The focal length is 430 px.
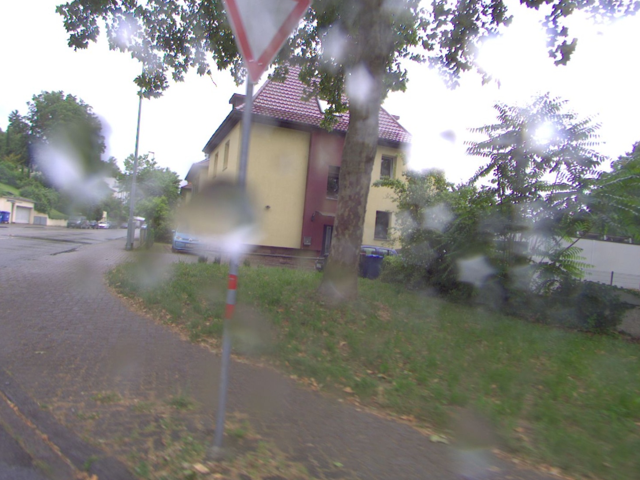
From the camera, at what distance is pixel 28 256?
518 inches

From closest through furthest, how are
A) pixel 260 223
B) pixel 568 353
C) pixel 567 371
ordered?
pixel 567 371 < pixel 568 353 < pixel 260 223

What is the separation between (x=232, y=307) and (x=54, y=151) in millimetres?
79924

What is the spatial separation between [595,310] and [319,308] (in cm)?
609

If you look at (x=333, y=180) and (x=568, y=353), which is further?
(x=333, y=180)

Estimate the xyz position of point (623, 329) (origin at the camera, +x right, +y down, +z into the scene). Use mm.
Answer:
(5873, 1677, 8941)

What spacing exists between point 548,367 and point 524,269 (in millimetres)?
4450

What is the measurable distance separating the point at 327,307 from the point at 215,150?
23092 mm

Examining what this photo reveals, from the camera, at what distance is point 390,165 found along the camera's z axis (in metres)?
24.7

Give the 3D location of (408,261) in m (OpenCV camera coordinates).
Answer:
(2.44, 0.59, 12.34)

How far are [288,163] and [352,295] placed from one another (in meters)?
15.1

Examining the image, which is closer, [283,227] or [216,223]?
[283,227]

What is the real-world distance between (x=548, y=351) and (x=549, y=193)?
6.57 m

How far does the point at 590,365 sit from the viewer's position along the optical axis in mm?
6143

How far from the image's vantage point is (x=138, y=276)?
941 cm

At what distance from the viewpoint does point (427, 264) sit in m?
13.8

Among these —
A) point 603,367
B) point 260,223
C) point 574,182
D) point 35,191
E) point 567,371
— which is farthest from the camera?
point 35,191

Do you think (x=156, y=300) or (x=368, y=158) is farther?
(x=368, y=158)

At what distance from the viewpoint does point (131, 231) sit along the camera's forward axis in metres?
19.3

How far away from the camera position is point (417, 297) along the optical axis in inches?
435

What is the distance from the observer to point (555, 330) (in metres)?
8.63

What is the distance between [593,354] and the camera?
656 cm

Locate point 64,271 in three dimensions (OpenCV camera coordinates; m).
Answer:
(-6.01, 0.72, 9.80)
